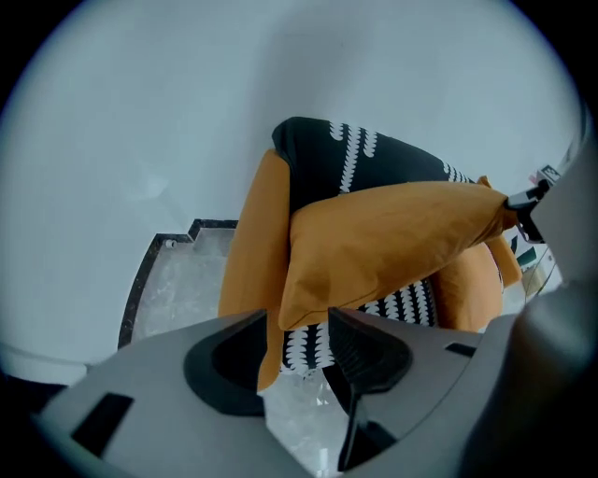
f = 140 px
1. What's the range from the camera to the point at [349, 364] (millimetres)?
The camera is 61 mm from the point at [349, 364].
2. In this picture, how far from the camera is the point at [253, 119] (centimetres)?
I'd say 40.2 cm.
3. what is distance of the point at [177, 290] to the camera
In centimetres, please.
Maybe 65.0 cm.
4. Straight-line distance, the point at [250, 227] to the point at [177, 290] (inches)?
It comes to 30.6 in.
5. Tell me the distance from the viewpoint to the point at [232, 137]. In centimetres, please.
About 44.3 cm from the camera.
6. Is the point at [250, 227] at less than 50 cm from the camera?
yes
